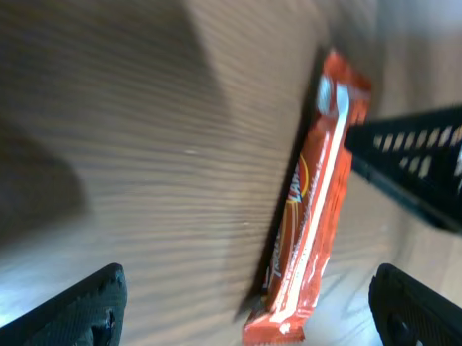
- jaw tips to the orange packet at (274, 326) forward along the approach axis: 6.0 centimeters
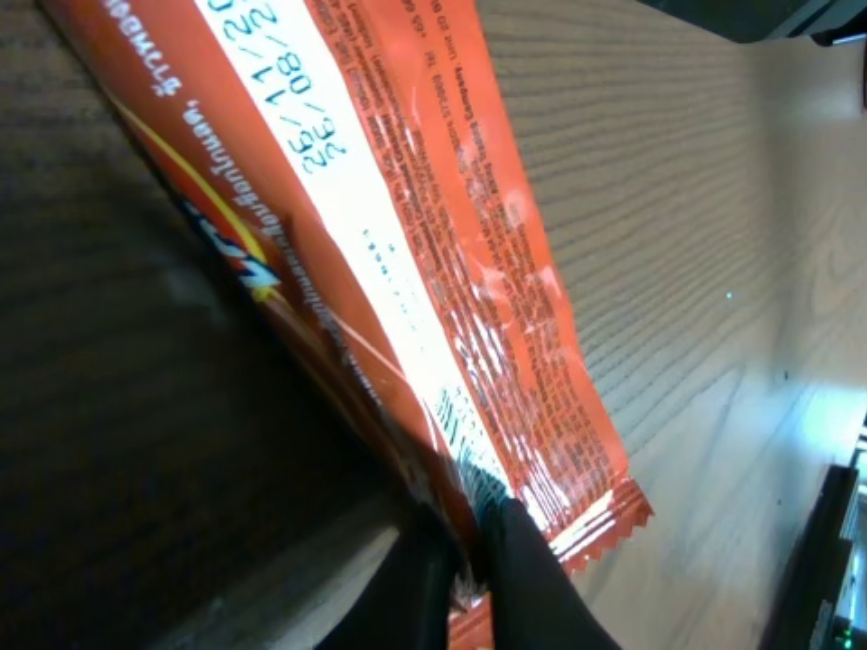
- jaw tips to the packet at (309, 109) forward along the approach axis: 0.7 centimeters
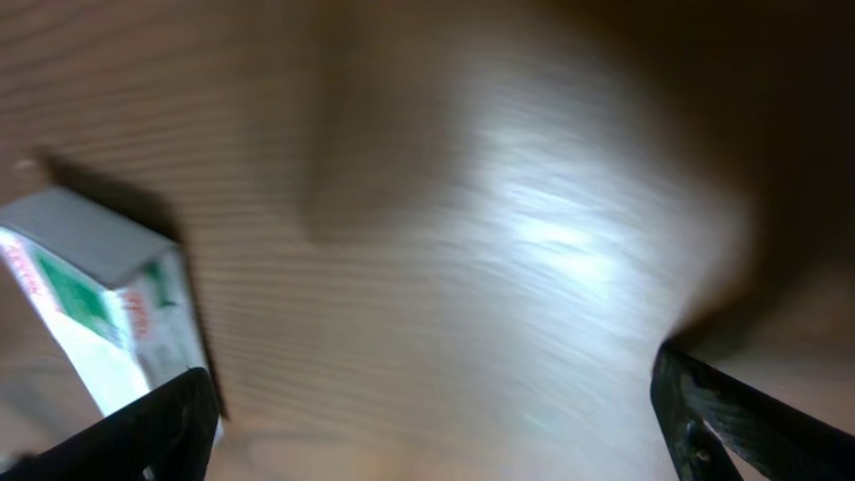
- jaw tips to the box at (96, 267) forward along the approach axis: 3.2 centimeters
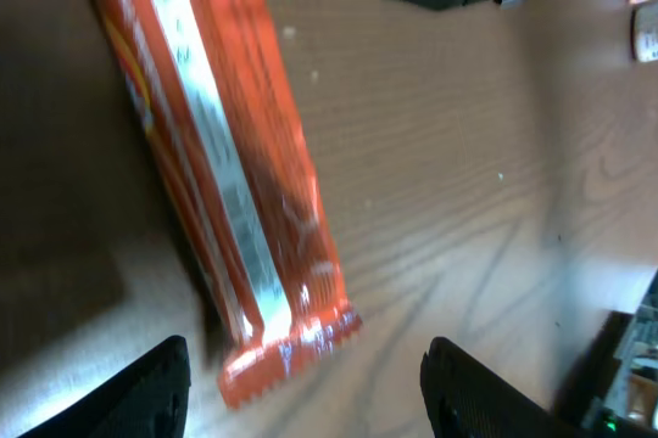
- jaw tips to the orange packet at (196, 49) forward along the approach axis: 3.5 centimeters
